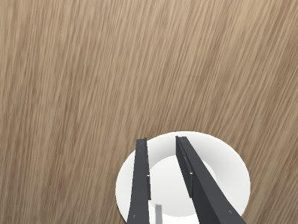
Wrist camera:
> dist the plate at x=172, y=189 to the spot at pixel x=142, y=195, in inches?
approx 8.6 in
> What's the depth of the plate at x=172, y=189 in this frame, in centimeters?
It's roughly 28.6 cm from the lens.
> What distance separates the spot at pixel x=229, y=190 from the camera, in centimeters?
28.1 cm from the camera.
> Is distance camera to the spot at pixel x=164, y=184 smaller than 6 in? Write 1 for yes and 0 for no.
0
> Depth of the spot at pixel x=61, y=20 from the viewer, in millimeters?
It's about 225 mm away.
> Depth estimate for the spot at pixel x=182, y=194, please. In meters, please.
The camera is 0.289 m from the spot at pixel x=182, y=194.
